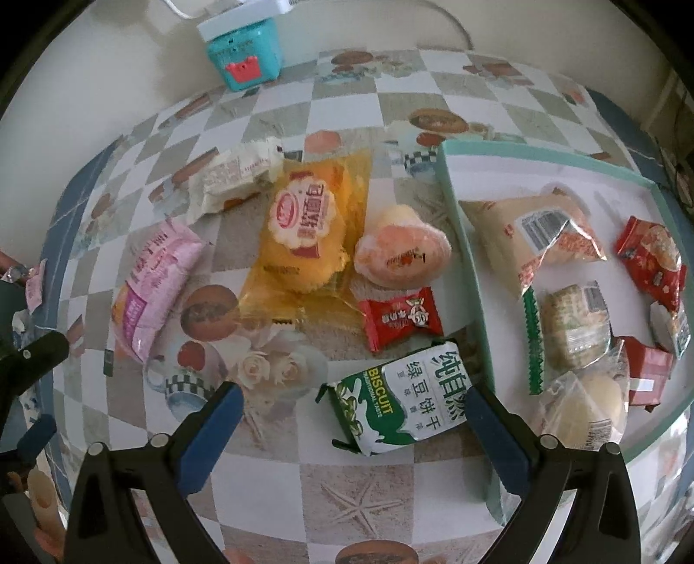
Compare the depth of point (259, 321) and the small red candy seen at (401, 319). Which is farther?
Point (259, 321) is further away.
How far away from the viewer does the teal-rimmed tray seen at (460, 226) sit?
Approximately 12.8cm.
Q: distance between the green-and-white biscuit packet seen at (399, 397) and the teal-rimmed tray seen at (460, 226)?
roughly 9.2cm
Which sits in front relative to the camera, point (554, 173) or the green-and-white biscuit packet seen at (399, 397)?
It's the green-and-white biscuit packet seen at (399, 397).
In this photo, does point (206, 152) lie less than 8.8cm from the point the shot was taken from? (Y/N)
N
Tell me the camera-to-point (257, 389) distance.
Point (257, 389) sits about 14.9cm away.
